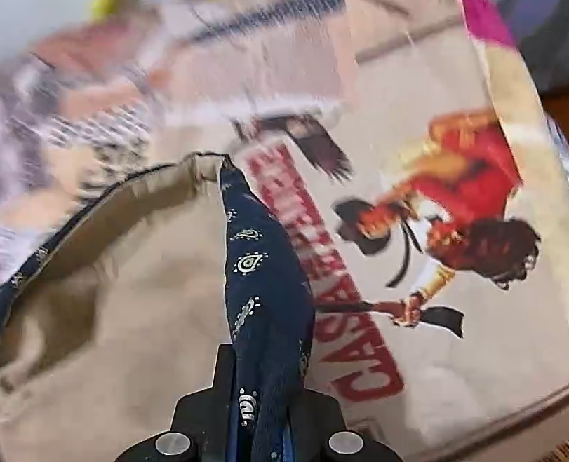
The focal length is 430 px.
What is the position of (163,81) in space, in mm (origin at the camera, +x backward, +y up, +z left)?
(-439, 164, 129)

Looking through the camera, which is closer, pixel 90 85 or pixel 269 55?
pixel 269 55

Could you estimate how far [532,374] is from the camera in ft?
0.687

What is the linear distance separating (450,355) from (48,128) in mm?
476

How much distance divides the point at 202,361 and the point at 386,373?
0.358 ft

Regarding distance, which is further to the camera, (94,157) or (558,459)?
(94,157)

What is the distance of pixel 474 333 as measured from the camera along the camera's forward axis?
0.760ft

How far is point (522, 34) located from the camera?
899 mm

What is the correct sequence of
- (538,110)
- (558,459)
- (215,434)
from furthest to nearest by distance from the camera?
(538,110) > (558,459) > (215,434)

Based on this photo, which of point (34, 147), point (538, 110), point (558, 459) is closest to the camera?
point (558, 459)

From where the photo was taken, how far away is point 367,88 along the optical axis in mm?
386

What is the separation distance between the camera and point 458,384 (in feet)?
0.675

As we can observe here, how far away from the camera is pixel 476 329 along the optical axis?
23.3 centimetres

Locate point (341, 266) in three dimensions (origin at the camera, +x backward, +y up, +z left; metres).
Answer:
(-0.293, -0.024, -0.039)

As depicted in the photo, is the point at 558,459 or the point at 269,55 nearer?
the point at 558,459

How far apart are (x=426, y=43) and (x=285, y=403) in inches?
15.74

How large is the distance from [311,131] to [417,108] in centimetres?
10.0

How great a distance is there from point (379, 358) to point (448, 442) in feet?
0.203

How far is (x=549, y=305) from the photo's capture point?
247mm

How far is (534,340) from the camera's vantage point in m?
0.228

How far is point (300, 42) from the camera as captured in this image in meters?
0.408

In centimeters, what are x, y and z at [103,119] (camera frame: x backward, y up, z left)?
(-44.9, 12.9, 20.2)

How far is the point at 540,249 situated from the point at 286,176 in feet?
0.703
